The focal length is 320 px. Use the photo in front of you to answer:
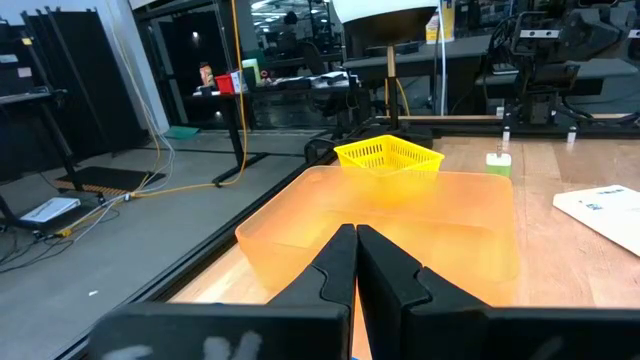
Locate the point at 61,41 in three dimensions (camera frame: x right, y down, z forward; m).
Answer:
(-2.937, -1.590, 3.594)

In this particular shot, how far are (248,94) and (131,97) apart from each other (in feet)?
9.618

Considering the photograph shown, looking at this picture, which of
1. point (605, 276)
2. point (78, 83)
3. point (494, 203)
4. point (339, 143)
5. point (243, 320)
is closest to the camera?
point (243, 320)

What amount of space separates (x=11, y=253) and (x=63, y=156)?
1313 mm

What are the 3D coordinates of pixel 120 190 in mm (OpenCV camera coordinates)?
(-1944, 69, 3080)

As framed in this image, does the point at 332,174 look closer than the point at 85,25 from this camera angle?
Yes

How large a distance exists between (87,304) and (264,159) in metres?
2.020

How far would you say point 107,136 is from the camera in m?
4.132

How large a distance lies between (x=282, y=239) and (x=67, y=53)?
15.169ft

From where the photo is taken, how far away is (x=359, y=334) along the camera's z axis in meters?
0.274

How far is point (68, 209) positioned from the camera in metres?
2.615

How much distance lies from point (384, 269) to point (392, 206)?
1.189 ft

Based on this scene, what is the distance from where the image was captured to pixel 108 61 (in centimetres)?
411.2

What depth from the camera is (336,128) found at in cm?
362.1

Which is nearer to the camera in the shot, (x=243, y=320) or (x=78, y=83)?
(x=243, y=320)

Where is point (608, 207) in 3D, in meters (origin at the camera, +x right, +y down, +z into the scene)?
(0.325, 0.028, 0.365)

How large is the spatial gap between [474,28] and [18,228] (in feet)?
11.550

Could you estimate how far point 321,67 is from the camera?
8.261 feet

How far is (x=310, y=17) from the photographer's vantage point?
131.93 inches

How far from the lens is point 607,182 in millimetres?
447

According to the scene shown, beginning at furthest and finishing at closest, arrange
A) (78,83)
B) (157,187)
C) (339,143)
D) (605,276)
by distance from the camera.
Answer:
(78,83) > (157,187) > (339,143) > (605,276)

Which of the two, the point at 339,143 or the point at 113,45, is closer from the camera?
the point at 339,143

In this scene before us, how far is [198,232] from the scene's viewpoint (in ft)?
7.216
